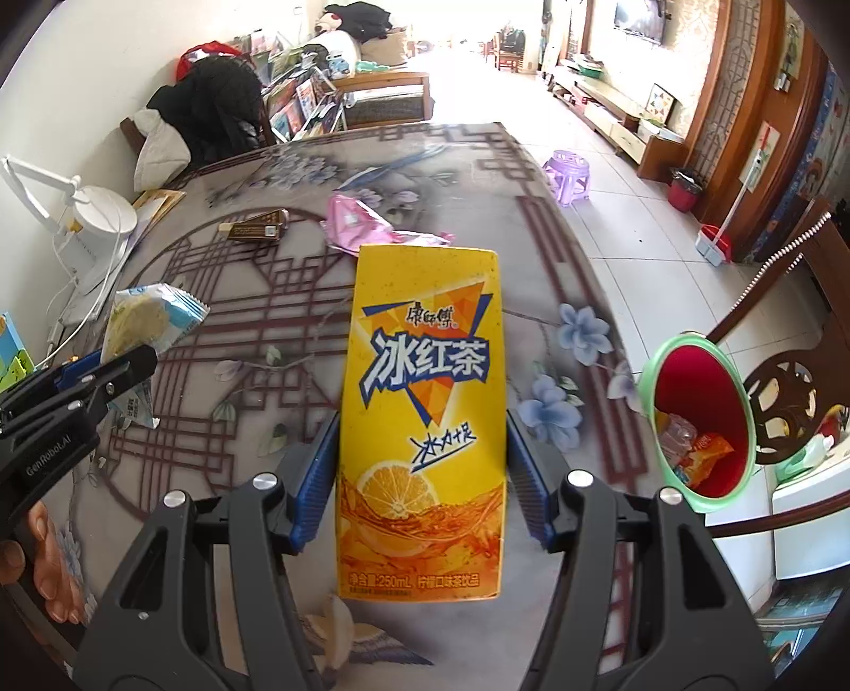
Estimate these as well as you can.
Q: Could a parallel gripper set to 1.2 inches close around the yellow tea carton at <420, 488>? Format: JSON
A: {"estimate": false}
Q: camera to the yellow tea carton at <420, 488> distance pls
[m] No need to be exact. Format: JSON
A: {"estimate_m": 0.09}
